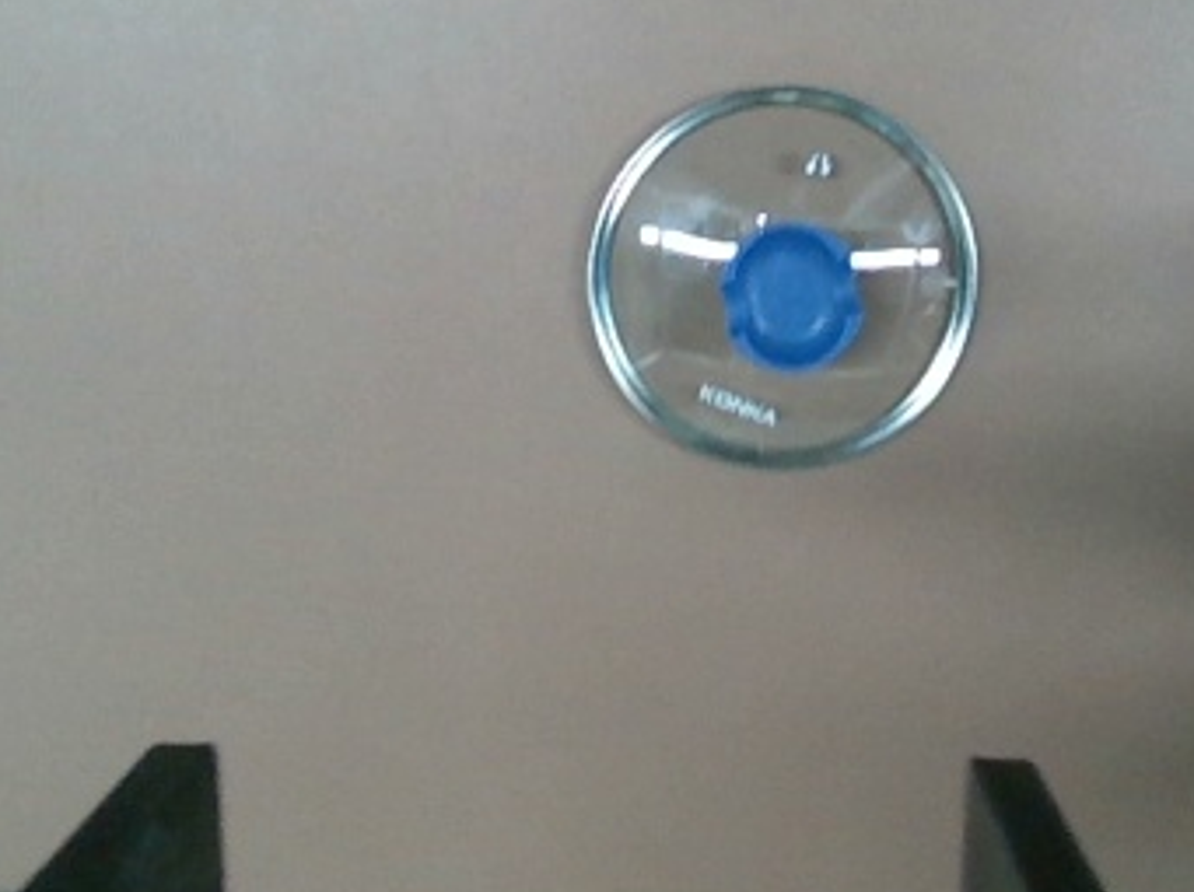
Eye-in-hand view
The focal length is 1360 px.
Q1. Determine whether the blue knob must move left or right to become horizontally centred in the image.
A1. Left

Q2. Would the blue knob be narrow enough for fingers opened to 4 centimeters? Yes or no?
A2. No

